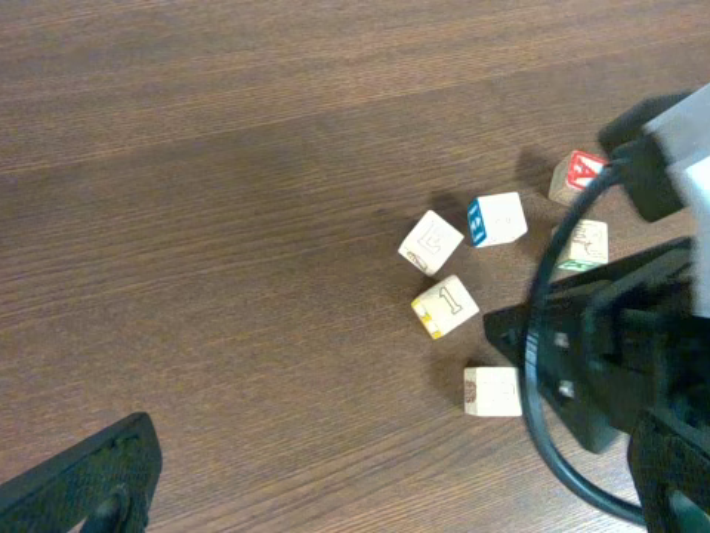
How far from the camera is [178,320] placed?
0.331 meters

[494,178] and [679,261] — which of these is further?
[494,178]

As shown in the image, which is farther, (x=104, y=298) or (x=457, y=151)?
(x=457, y=151)

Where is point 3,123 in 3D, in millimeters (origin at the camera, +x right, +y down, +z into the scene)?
(-246, -101, 358)

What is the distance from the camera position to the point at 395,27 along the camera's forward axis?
1.313 feet

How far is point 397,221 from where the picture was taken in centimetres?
35.7

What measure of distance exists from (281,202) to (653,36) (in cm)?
37.1

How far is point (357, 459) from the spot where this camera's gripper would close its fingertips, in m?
0.238

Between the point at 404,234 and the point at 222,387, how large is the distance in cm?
16.3

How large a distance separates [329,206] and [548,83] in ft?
0.716

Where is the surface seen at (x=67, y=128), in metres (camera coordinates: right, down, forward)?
(-0.205, -0.099, 0.361)

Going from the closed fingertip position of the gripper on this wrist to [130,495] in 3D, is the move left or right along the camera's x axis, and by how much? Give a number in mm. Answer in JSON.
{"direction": "left", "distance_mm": 48}

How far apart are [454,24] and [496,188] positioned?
154 millimetres

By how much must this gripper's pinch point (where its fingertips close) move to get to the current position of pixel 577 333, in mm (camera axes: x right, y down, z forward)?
(74, -9, 74)

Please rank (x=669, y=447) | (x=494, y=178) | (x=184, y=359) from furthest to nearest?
(x=494, y=178) > (x=184, y=359) > (x=669, y=447)

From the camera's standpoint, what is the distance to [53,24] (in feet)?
1.248

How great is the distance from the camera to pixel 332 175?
36.3 centimetres

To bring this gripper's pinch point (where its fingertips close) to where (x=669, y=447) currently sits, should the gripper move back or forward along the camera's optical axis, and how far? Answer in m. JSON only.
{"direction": "back", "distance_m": 0.017}

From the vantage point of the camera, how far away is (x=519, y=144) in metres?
0.379

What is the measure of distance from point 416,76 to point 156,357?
0.287 meters

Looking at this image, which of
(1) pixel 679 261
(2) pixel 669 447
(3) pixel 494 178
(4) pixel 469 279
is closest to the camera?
(2) pixel 669 447

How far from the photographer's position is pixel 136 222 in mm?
346

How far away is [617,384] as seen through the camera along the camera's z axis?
162 mm

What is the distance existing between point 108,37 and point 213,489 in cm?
33.6

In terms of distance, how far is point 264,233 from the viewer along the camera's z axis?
349 mm

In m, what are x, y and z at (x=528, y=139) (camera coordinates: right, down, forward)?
(0.142, -0.103, 0.381)

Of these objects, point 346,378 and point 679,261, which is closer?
point 679,261
